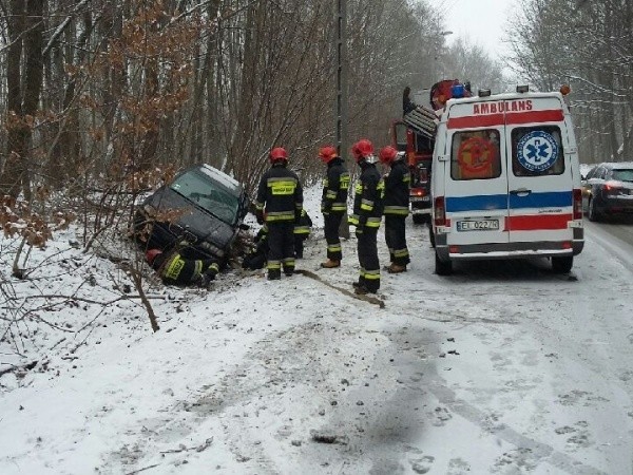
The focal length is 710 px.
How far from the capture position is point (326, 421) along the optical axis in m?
4.92

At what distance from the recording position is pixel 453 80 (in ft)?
61.0

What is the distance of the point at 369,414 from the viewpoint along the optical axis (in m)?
5.09

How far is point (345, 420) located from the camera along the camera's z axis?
496 centimetres

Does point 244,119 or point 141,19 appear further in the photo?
point 244,119

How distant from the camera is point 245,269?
37.1ft

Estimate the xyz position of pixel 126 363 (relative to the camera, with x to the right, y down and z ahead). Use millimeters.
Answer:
(-1694, 1122, 6310)

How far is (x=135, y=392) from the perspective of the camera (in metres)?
5.47

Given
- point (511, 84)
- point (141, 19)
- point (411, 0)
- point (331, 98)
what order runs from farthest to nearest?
point (511, 84)
point (411, 0)
point (331, 98)
point (141, 19)

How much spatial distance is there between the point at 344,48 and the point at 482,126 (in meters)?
4.96

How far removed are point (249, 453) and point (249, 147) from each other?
37.1 ft

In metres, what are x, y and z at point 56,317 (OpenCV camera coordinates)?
(-3.21, 0.98, 8.72)

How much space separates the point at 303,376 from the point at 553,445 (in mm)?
1979

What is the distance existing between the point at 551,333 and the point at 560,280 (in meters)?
3.02

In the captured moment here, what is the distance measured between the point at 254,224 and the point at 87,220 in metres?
5.76

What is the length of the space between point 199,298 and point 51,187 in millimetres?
2525

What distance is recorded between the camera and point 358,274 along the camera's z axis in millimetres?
10163

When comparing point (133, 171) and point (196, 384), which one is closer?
point (196, 384)

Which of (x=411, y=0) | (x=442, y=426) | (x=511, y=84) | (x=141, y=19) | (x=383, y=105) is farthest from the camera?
(x=511, y=84)

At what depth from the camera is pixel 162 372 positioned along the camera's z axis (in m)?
5.87

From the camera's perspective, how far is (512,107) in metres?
9.49

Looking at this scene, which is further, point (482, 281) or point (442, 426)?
point (482, 281)

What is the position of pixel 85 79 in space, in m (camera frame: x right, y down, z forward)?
(-3.20, -2.19, 9.83)
